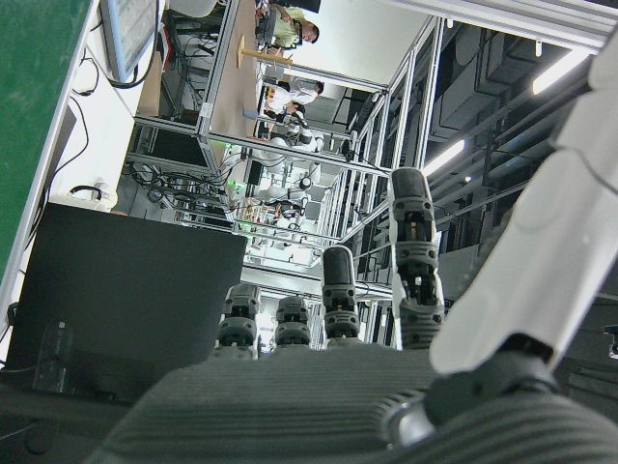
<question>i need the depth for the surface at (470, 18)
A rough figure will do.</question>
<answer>~59 cm</answer>
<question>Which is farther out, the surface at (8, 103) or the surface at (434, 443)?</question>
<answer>the surface at (8, 103)</answer>
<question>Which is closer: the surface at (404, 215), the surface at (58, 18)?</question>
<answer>the surface at (404, 215)</answer>
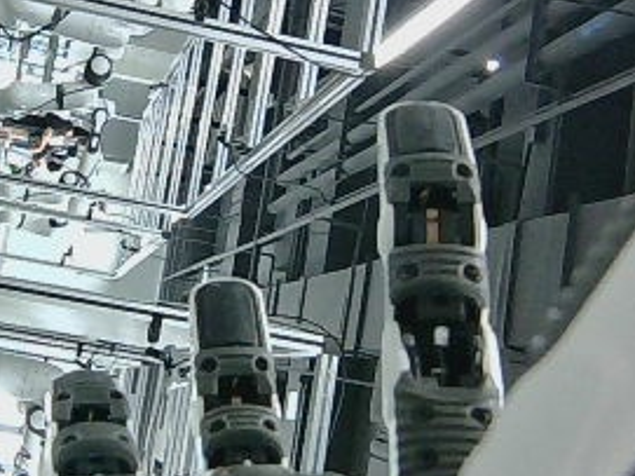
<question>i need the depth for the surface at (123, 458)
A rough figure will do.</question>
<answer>~24 cm</answer>
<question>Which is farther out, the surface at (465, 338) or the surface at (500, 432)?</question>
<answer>the surface at (465, 338)</answer>
